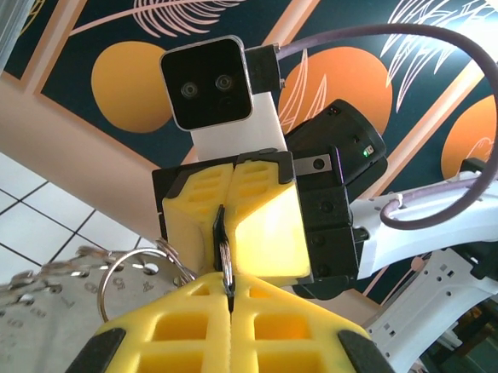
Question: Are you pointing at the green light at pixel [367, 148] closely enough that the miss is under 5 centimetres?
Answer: No.

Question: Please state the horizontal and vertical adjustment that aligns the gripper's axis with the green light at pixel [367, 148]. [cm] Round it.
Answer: Right: 10 centimetres, down: 2 centimetres.

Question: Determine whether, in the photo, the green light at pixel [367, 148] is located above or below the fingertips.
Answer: Above.

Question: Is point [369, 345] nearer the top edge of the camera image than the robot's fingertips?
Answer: No.

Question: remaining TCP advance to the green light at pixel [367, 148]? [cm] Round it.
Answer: 15 centimetres.

